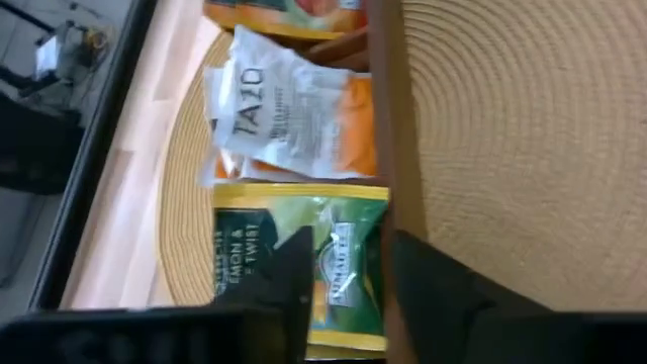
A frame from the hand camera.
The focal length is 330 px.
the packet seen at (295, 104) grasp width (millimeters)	72
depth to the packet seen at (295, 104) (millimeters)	156
